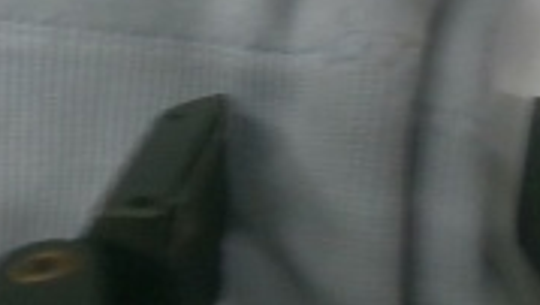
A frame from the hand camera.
1. Between the surface at (113, 218) and the surface at (426, 4), which is nearer the lens?
The surface at (113, 218), I think.
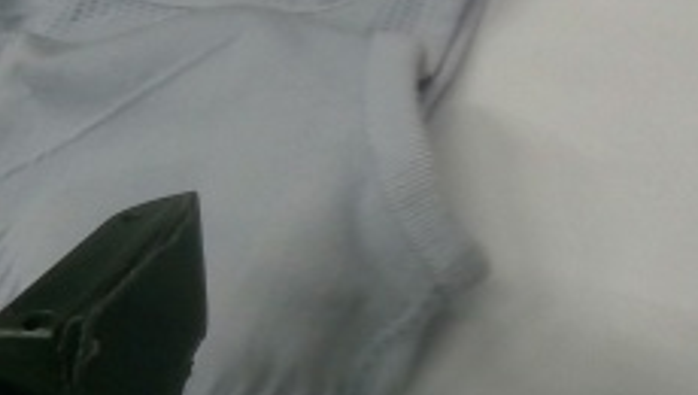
2. Between the surface at (493, 101) and the surface at (314, 369), which is nearer the lens?
The surface at (314, 369), I think.
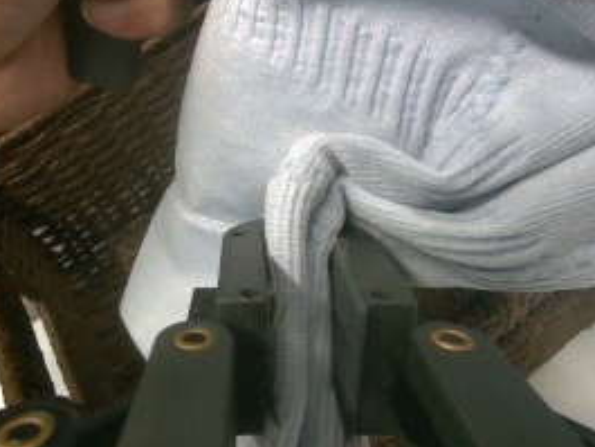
3. Between the surface at (84, 169) and the surface at (362, 232), which is nearer the lens?
The surface at (362, 232), I think.
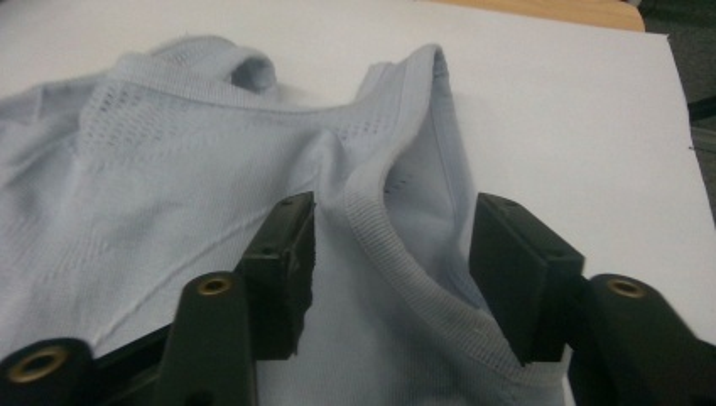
4. Between the surface at (51, 190) and the surface at (271, 263), which is nearer the lens?
The surface at (271, 263), I think.
